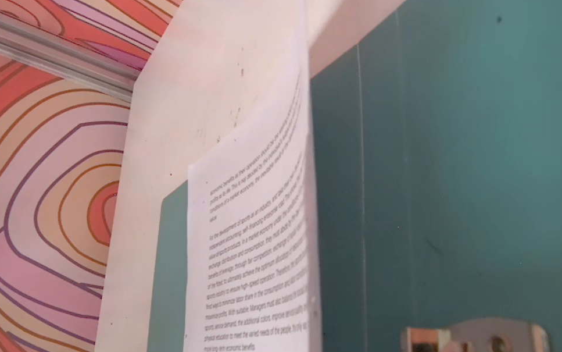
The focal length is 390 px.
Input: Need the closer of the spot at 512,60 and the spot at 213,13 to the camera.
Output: spot at 512,60
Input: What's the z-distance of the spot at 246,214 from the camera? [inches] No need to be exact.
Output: 8
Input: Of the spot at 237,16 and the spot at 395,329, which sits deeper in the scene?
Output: spot at 237,16
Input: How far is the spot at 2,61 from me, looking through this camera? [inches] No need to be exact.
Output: 22
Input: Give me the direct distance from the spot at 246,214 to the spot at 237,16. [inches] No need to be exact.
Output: 6
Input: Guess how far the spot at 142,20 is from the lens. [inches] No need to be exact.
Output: 21
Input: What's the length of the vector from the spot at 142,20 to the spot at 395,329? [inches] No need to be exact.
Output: 21
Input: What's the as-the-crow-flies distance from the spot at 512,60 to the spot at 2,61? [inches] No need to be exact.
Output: 25
